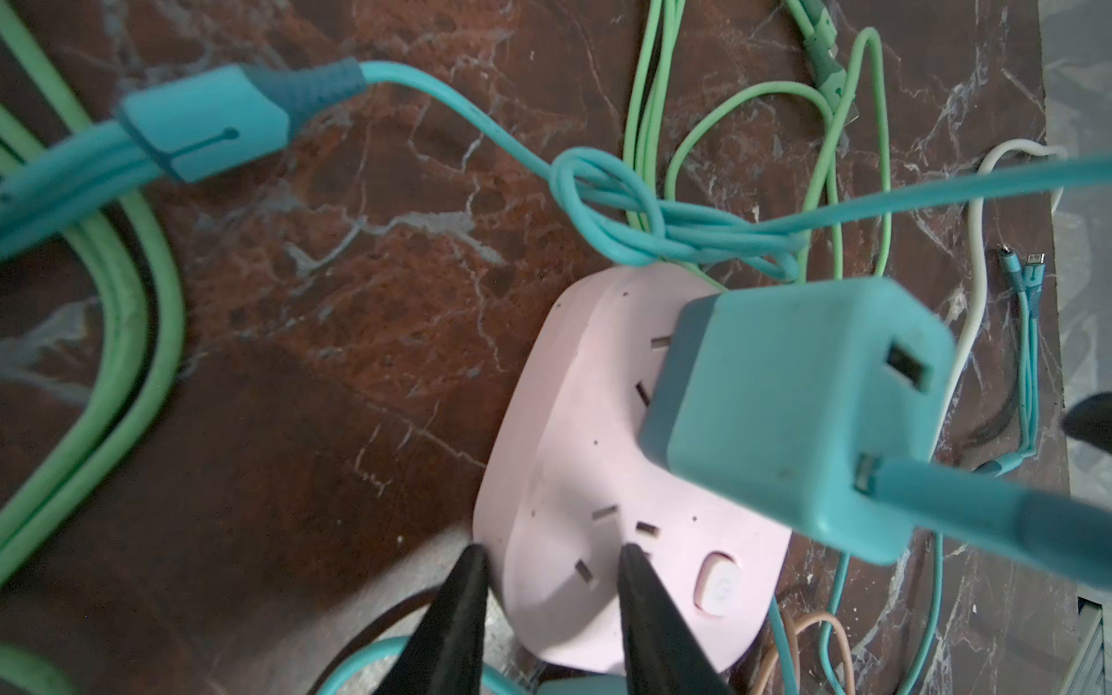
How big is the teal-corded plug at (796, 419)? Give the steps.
Physical size ≈ 3.8 cm
Edge pixels: (765, 515), (842, 280)
Size in pixels = √((842 - 765)² + (515 - 280)²) = 247 px
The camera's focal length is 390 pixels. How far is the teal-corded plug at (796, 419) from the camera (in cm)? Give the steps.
Distance from the camera = focal length · physical size / size in pixels = 390 · 3.8 / 247 = 6.0 cm
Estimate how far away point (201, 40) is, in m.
0.082
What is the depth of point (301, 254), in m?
0.091
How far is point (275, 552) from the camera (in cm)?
9.1
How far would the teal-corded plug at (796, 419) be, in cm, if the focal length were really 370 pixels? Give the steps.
Distance from the camera = focal length · physical size / size in pixels = 370 · 3.8 / 247 = 5.7 cm
